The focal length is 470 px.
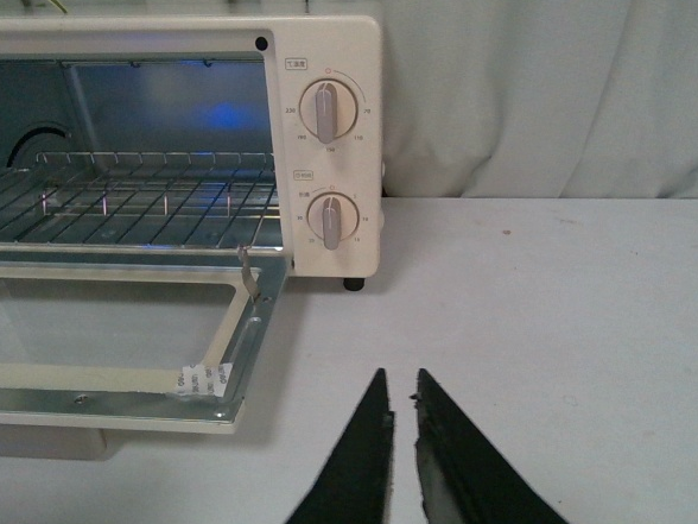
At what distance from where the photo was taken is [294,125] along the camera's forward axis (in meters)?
0.300

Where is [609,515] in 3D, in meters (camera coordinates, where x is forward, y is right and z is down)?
(0.228, 0.129, 0.125)

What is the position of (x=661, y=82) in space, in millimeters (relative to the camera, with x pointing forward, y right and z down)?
(464, 308, -177)

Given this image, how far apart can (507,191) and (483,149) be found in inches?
2.63

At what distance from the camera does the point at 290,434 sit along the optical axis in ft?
0.879

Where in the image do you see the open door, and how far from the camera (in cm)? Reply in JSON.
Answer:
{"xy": [115, 341], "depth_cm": 33.7}

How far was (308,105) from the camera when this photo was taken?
0.292 m

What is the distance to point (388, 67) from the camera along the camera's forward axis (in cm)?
47.3

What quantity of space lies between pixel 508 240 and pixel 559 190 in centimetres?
13.2

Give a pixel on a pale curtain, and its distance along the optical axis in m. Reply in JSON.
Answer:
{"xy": [553, 90], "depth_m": 0.471}

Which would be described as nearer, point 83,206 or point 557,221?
point 83,206

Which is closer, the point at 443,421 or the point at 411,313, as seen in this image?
the point at 443,421

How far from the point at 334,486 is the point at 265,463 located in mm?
207

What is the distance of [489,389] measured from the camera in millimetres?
300

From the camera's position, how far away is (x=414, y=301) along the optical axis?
383 mm

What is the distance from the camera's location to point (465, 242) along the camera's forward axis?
465 mm

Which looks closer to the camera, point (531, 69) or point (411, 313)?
point (411, 313)

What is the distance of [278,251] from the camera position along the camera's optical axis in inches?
13.99

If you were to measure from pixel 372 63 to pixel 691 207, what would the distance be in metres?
0.464
